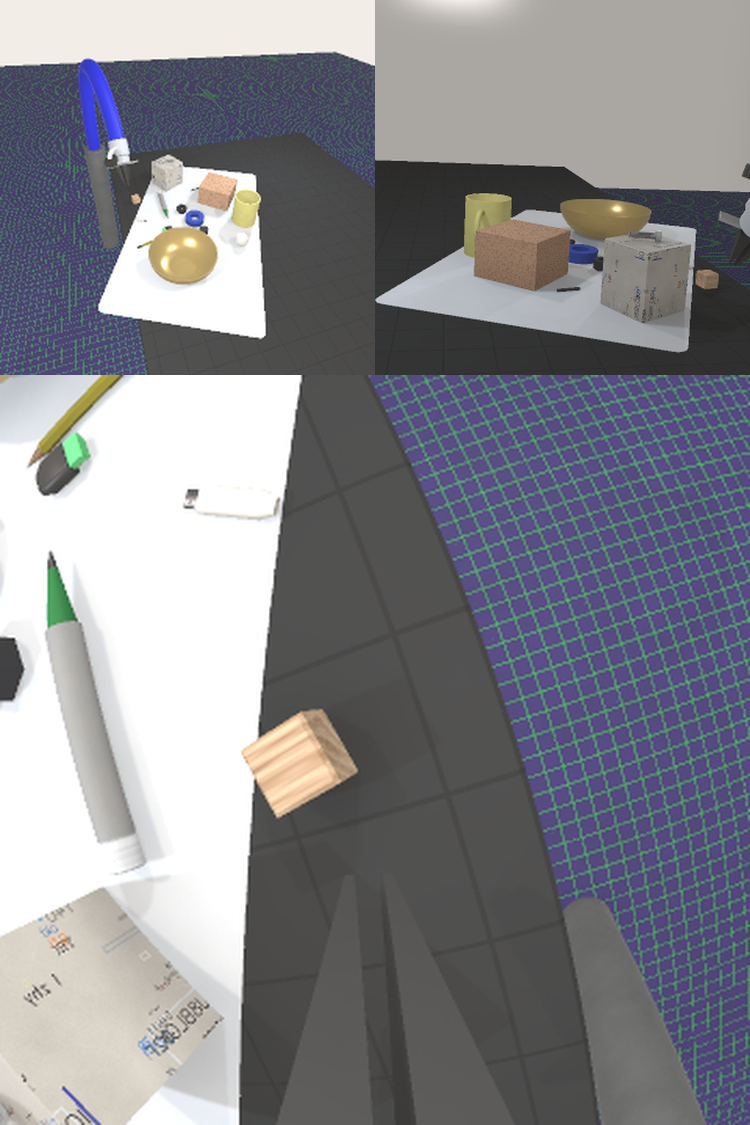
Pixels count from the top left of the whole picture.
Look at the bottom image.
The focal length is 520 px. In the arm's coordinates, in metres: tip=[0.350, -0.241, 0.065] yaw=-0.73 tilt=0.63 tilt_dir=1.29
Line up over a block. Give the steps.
Block: pixel (298, 761)
Going straight down, the gripper lands at: (398, 831)
Error right in the picture ≈ -0.027 m
Error up in the picture ≈ 0.027 m
Picture right, in the arm's axes = (cos(yaw), sin(yaw)) = (cos(-0.73), sin(-0.73)) = (0.745, -0.667)
Picture up, in the arm's axes = (-sin(yaw), cos(yaw)) = (0.667, 0.745)
Move = error right × picture right + error up × picture up = -0.027 × (0.745, -0.667) + 0.027 × (0.667, 0.745) = (-0.002, 0.038) m
Target = tip + move = (0.350, -0.241) + (-0.002, 0.038) = (0.348, -0.203) m
Distance to move = √((-0.002)² + 0.038²) = 0.038 m
Lined up to begin with (within 0.02 m)? 0.038 ≥ 0.02, so no
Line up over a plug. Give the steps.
Plug: pixel (231, 503)
Going straight down, the gripper lands at: (398, 831)
Error right in the picture ≈ -0.060 m
Error up in the picture ≈ 0.121 m
Picture right, in the arm's axes = (cos(yaw), sin(yaw)) = (cos(-0.73), sin(-0.73)) = (0.745, -0.667)
Picture up, in the arm's axes = (-sin(yaw), cos(yaw)) = (0.667, 0.745)
Move = error right × picture right + error up × picture up = -0.060 × (0.745, -0.667) + 0.121 × (0.667, 0.745) = (0.036, 0.130) m
Target = tip + move = (0.350, -0.241) + (0.036, 0.130) = (0.386, -0.111) m
Distance to move = √(0.036² + 0.130²) = 0.135 m
Lined up to begin with (within 0.02 m)? 0.135 ≥ 0.02, so no
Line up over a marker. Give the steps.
Marker: pixel (89, 732)
Going straight down, the gripper lands at: (398, 831)
Error right in the picture ≈ -0.123 m
Error up in the picture ≈ 0.035 m
Picture right, in the arm's axes = (cos(yaw), sin(yaw)) = (cos(-0.73), sin(-0.73)) = (0.745, -0.667)
Picture up, in the arm's axes = (-sin(yaw), cos(yaw)) = (0.667, 0.745)
Move = error right × picture right + error up × picture up = -0.123 × (0.745, -0.667) + 0.035 × (0.667, 0.745) = (-0.068, 0.108) m
Target = tip + move = (0.350, -0.241) + (-0.068, 0.108) = (0.282, -0.133) m
Distance to move = √((-0.068)² + 0.108²) = 0.128 m
Lined up to begin with (within 0.02 m)? 0.128 ≥ 0.02, so no
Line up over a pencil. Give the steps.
Pencil: pixel (87, 401)
Going straight down, the gripper lands at: (398, 831)
Error right in the picture ≈ -0.144 m
Error up in the picture ≈ 0.196 m
Picture right, in the arm's axes = (cos(yaw), sin(yaw)) = (cos(-0.73), sin(-0.73)) = (0.745, -0.667)
Picture up, in the arm's axes = (-sin(yaw), cos(yaw)) = (0.667, 0.745)
Move = error right × picture right + error up × picture up = -0.144 × (0.745, -0.667) + 0.196 × (0.667, 0.745) = (0.023, 0.242) m
Target = tip + move = (0.350, -0.241) + (0.023, 0.242) = (0.373, 0.001) m
Distance to move = √(0.023² + 0.242²) = 0.243 m
Lined up to begin with (within 0.02 m)? 0.243 ≥ 0.02, so no
